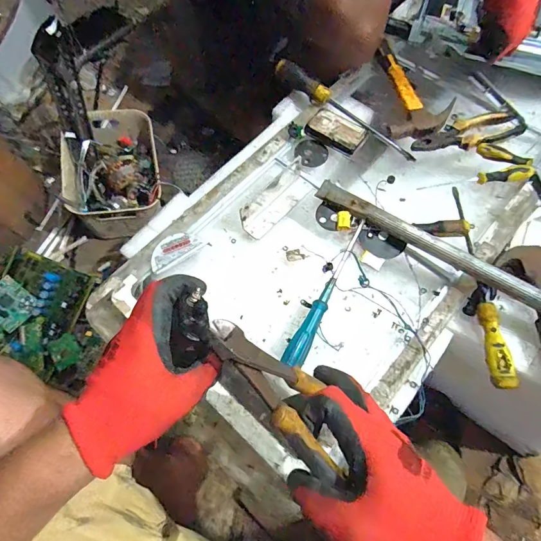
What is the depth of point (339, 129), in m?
0.599
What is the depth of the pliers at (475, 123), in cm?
60.2
